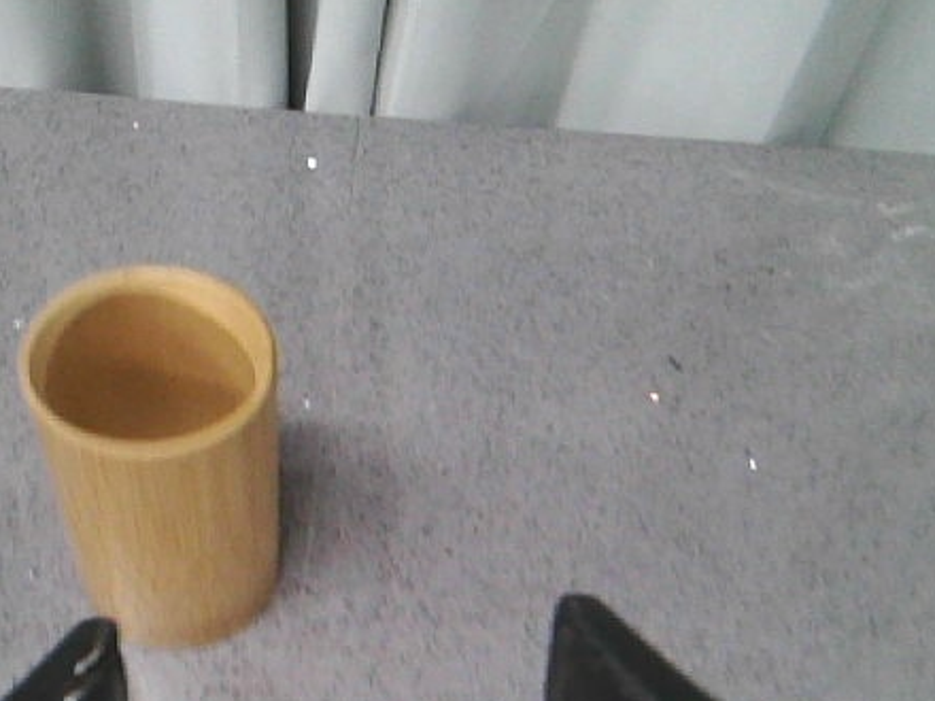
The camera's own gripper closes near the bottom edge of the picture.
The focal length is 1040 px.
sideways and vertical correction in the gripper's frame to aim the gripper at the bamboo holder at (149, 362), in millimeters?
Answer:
69 millimetres left; 47 millimetres down
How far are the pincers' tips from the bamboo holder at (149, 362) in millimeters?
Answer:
269 millimetres
